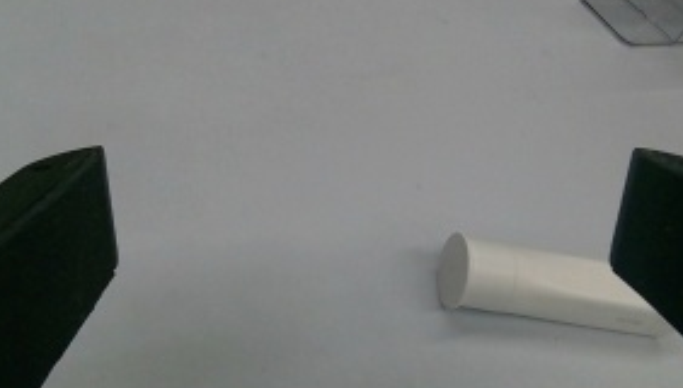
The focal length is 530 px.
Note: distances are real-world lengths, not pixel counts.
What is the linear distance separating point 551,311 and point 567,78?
173 millimetres

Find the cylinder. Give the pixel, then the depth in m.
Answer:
[543, 282], 0.193 m

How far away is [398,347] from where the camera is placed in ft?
0.617

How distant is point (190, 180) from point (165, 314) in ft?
0.190

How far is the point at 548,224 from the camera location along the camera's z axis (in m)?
0.239

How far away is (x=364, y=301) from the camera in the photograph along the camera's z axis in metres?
0.196

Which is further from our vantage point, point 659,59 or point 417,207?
point 659,59

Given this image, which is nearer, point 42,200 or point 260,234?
point 42,200

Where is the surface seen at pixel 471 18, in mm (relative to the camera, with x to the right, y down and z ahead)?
(84, -114, 336)

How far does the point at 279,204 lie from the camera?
21.5 cm

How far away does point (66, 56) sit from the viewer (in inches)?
9.46

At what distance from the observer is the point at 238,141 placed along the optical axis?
0.231 m

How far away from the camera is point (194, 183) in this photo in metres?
0.212

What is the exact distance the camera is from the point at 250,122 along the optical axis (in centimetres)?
23.9

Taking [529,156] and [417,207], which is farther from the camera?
[529,156]

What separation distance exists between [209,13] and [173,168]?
11.4cm

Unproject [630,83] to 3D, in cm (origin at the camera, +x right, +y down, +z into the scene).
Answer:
(18.0, -6.9, 32.6)

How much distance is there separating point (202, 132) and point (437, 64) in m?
0.142
